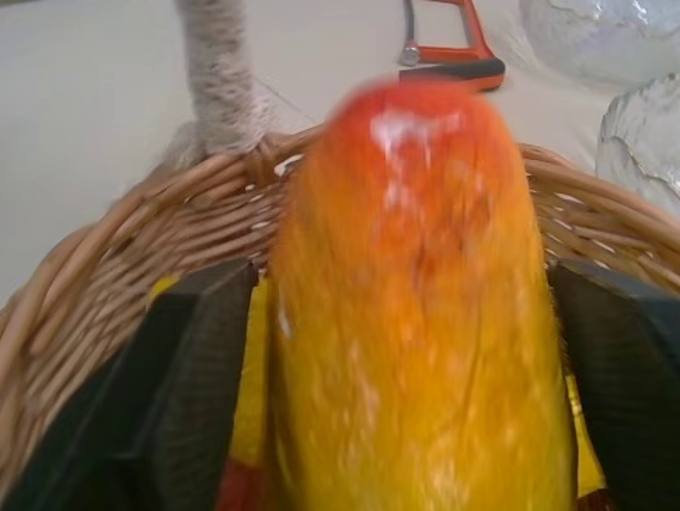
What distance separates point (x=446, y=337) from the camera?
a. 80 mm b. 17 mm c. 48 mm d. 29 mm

a. 80 mm

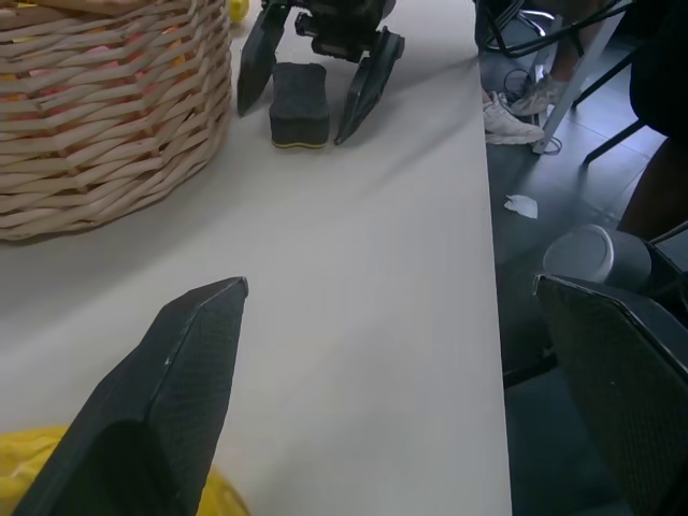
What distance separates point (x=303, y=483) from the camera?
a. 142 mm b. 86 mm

a. 142 mm

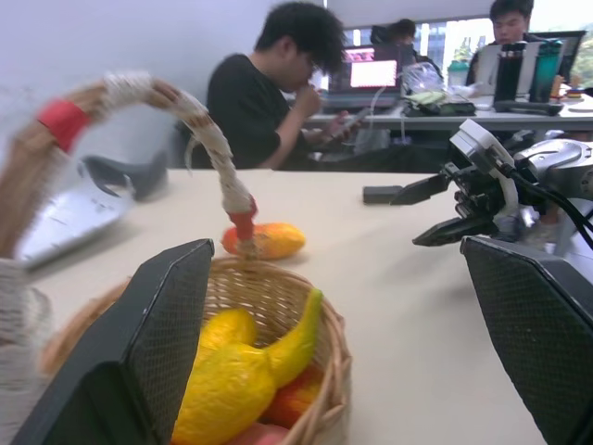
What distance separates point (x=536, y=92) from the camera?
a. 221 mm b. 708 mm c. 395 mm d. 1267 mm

d. 1267 mm

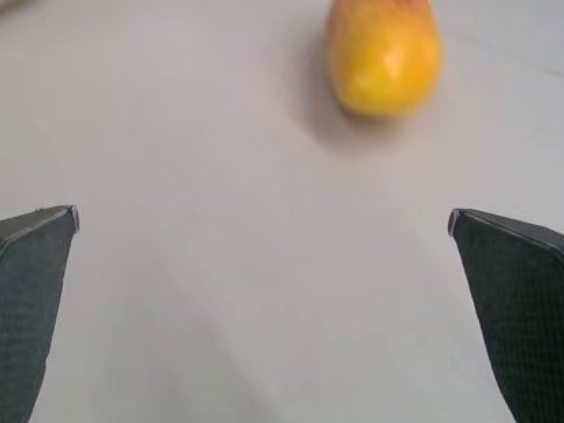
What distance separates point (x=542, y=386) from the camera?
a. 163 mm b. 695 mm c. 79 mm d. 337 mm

c. 79 mm

